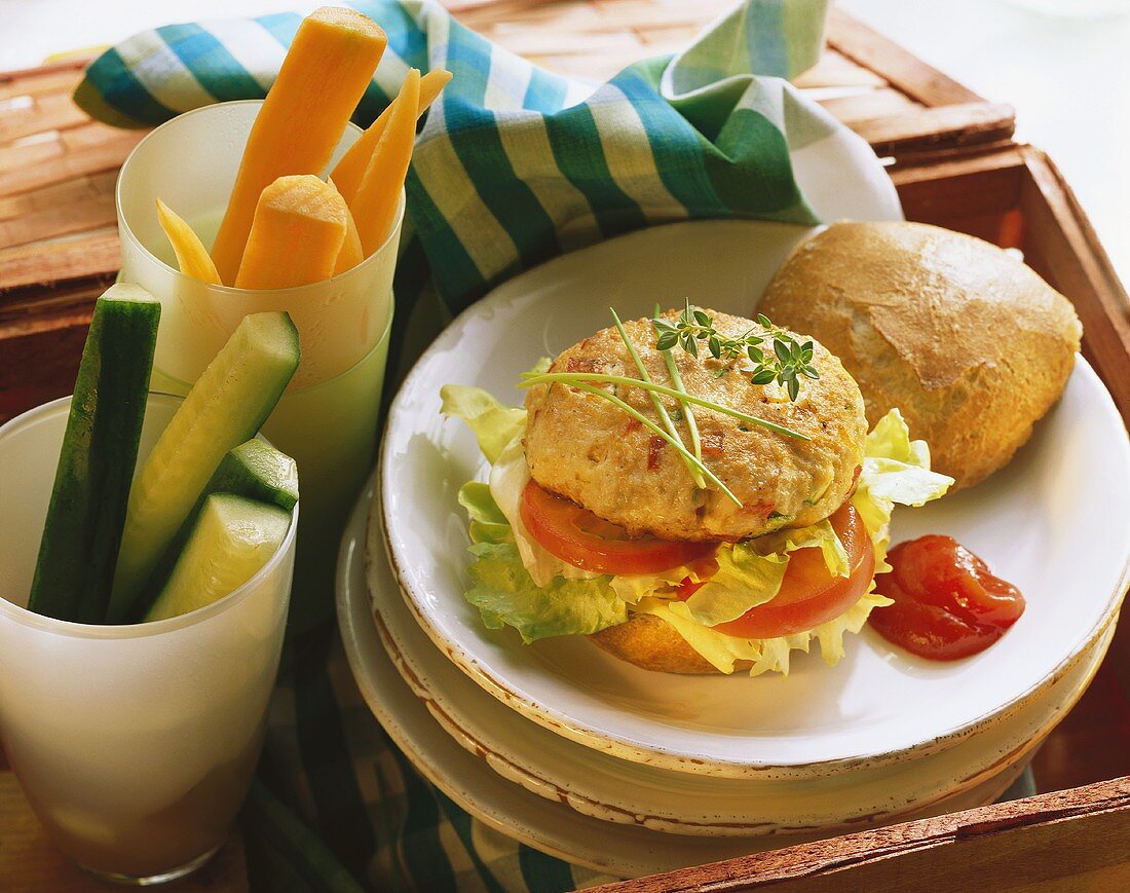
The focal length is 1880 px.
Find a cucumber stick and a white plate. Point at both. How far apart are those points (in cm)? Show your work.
Cucumber stick: pixel (99, 459), depth: about 47.0 cm
White plate: pixel (518, 802), depth: about 53.5 cm
Offset across the image: about 14.2 cm
Depth offset = 53.5 - 47.0 = 6.5 cm
Total distance = sqrt(offset across the image^2 + depth offset^2) = sqrt(14.2^2 + 6.5^2) = 15.6 cm
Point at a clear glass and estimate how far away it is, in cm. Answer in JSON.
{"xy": [216, 313], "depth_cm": 50.7}
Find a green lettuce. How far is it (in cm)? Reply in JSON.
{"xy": [719, 597], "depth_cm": 51.5}
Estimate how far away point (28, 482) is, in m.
0.496
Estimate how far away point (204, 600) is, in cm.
46.6
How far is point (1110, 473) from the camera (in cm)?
58.6
